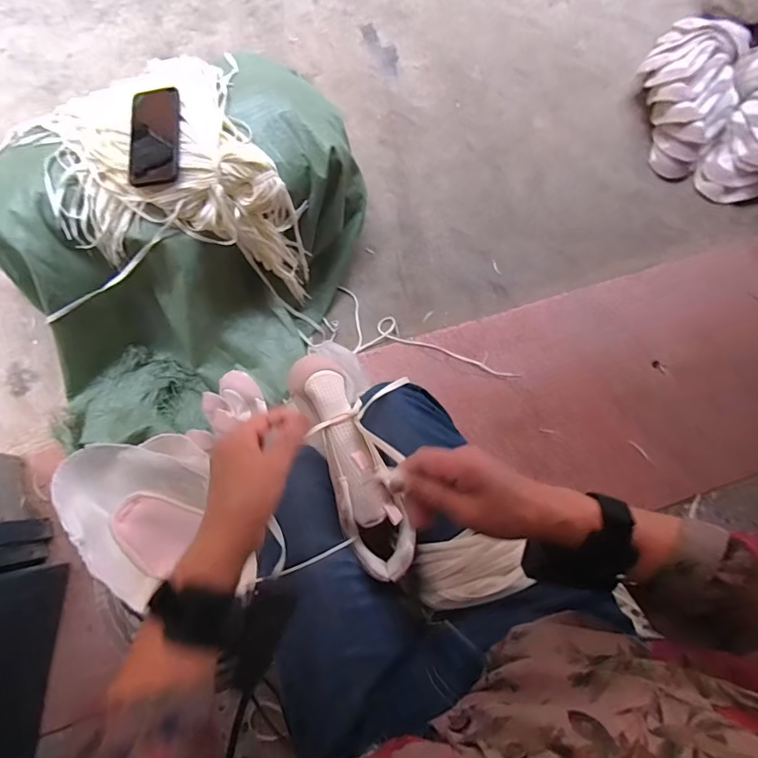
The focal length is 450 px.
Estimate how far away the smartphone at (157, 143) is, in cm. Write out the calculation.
Edges: (156, 89), (153, 186)
Actual span parallel to the image plane ≈ 15.6 cm
Span in pixels = sqrt((156 - 153)^2 + (186 - 89)^2) = 97 px
Depth = focal length * actual span / span in pixels = 450 * 15.6 / 97 = 72.4 cm
